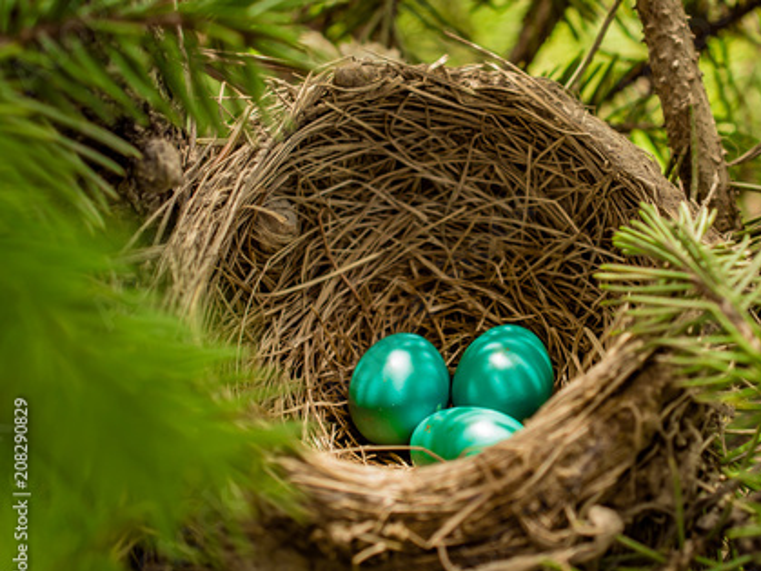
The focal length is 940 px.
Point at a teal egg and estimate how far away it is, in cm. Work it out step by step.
Location: (396, 388)
Endpoints: (367, 439), (427, 340)
Apparent span = √((427 - 367)² + (439 - 340)²) = 116 px
Real span ≈ 3.0 cm
Depth = focal length × real span / apparent span = 940 × 3.0 / 116 = 24.3 cm
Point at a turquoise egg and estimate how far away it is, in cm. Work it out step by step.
Location: (460, 433)
Endpoints: (411, 444), (518, 422)
Apparent span = √((518 - 411)² + (444 - 422)²) = 109 px
Real span ≈ 2.6 cm
Depth = focal length × real span / apparent span = 940 × 2.6 / 109 = 22.4 cm
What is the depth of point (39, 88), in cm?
15.0
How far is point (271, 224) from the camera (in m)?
0.235
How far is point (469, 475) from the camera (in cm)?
17.3
